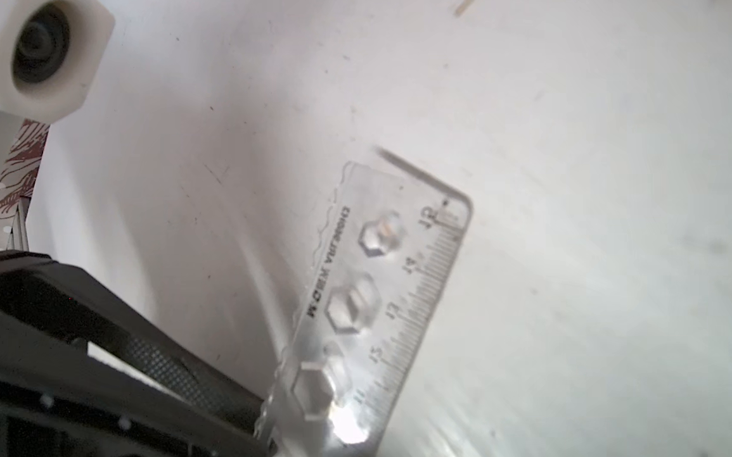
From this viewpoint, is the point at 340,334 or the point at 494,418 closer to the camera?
the point at 494,418

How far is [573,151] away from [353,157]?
47 millimetres

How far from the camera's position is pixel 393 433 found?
87 mm

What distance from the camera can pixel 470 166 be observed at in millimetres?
84

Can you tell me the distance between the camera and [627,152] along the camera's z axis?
6.8 cm

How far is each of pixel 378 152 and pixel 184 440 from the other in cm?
7.2

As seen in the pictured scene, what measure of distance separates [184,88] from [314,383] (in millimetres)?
133

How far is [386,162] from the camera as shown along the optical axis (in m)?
0.097

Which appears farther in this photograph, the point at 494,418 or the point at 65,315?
the point at 65,315

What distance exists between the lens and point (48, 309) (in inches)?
3.85

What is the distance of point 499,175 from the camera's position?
8.0cm

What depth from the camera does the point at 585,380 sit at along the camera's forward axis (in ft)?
0.219

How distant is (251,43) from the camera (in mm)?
143

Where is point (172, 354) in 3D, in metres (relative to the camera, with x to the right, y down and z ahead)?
(-0.050, 0.030, 0.101)

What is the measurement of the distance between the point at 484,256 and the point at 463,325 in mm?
12

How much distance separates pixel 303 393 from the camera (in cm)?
10.2

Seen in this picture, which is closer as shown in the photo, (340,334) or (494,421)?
(494,421)

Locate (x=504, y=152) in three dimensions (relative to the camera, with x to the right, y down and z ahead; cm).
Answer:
(2.3, -1.2, 8.0)

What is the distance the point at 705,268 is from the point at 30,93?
0.395ft

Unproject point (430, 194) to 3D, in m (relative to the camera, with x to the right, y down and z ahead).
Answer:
(0.012, -0.006, 0.089)
